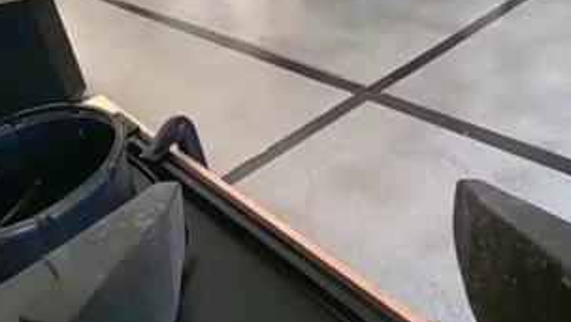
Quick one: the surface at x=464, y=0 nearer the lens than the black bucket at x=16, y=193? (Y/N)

N

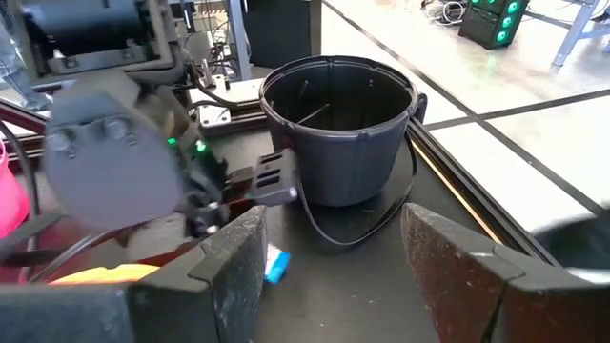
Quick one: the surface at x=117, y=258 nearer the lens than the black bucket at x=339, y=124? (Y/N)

Y

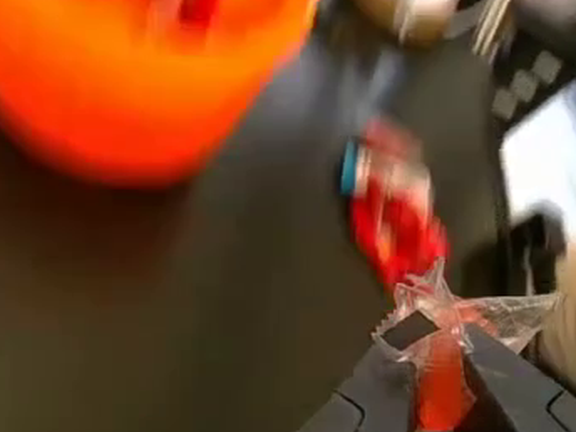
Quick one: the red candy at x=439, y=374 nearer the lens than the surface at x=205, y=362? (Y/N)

Y

